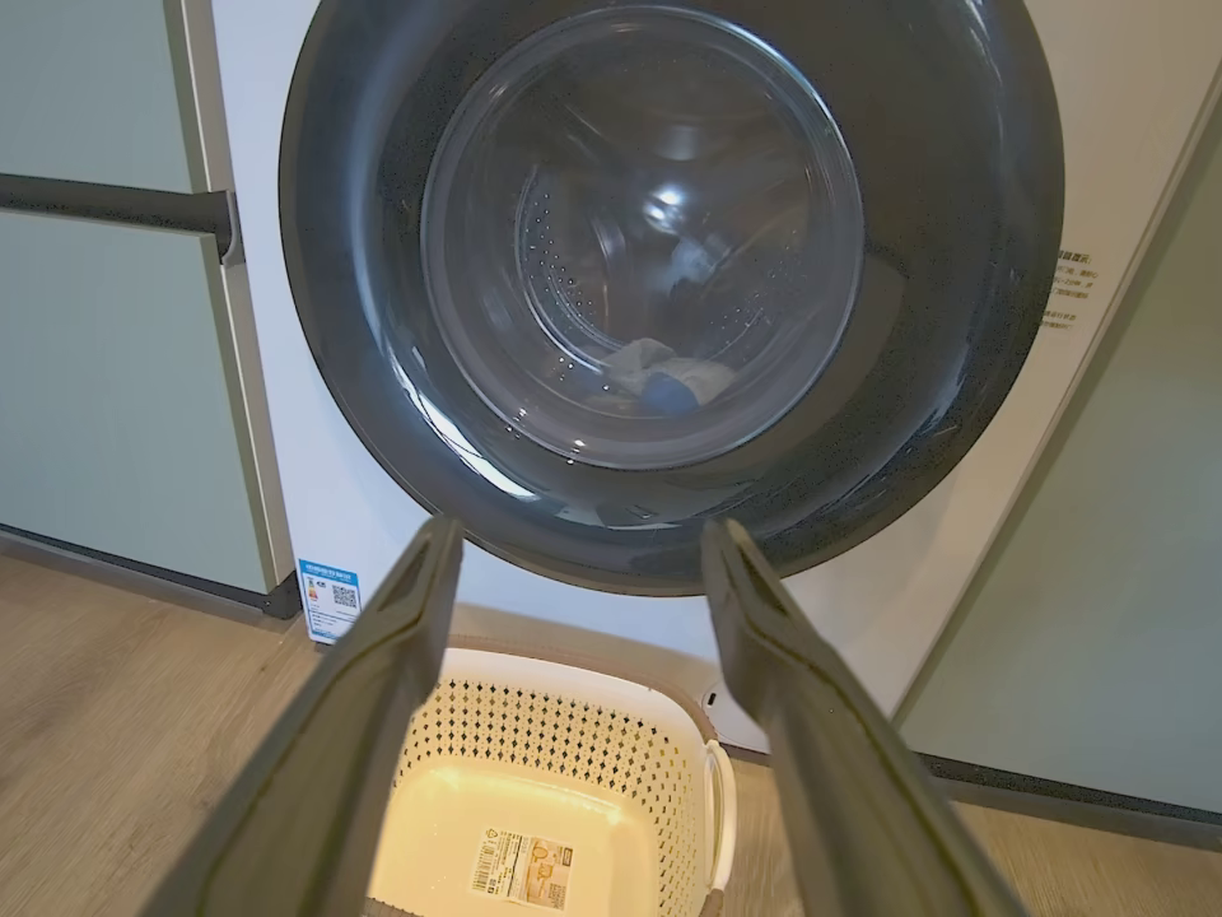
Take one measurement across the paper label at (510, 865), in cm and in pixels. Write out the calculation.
Real size ≈ 8.1 cm
Opposite edges: (477, 859), (569, 878)
Size in pixels = √((569 − 477)² + (878 − 859)²) = 94 px
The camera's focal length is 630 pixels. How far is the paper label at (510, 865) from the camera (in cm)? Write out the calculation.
Distance from the camera = focal length × real size ÷ size in pixels = 630 × 8.1 ÷ 94 = 54.3 cm
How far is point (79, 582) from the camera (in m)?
0.802
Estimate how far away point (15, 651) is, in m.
0.698
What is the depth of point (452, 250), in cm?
46.2
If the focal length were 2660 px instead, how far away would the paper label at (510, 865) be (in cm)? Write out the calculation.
Distance from the camera = focal length × real size ÷ size in pixels = 2660 × 8.1 ÷ 94 = 229.2 cm
